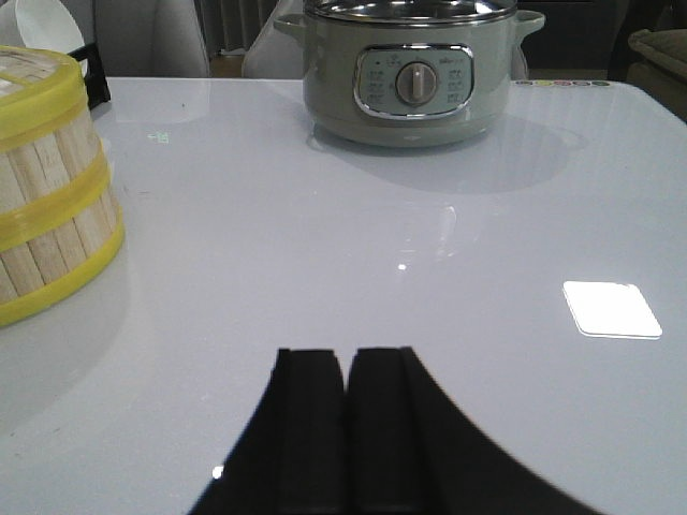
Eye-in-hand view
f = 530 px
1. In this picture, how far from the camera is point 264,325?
36cm
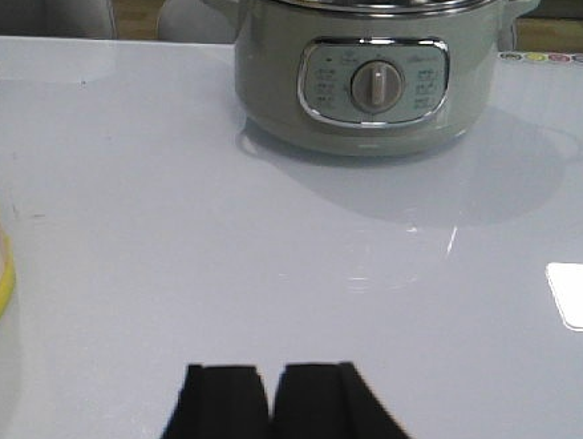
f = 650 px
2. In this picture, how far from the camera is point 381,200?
55cm
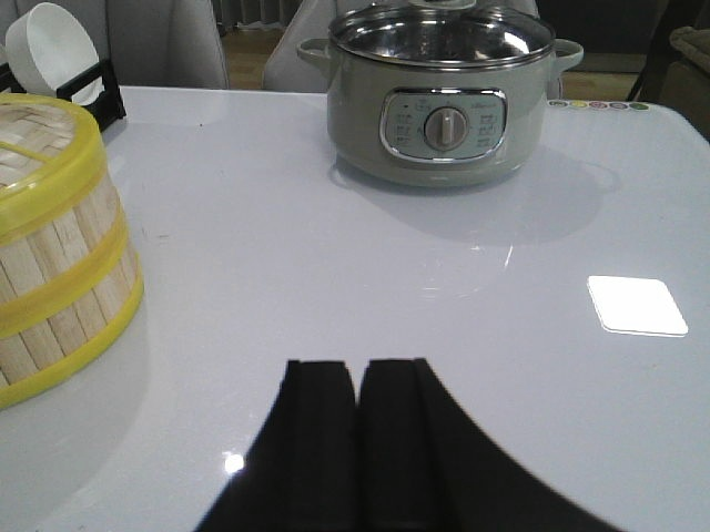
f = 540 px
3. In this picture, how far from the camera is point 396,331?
42cm
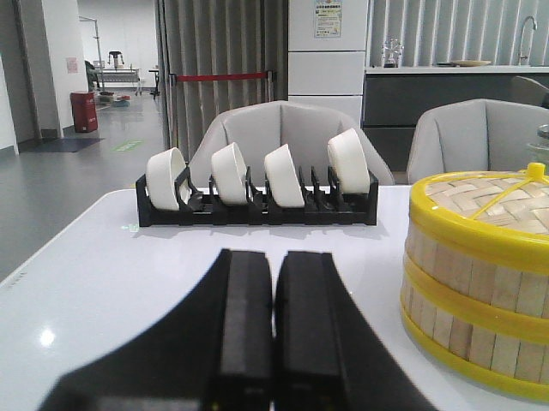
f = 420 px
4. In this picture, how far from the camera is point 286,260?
12cm
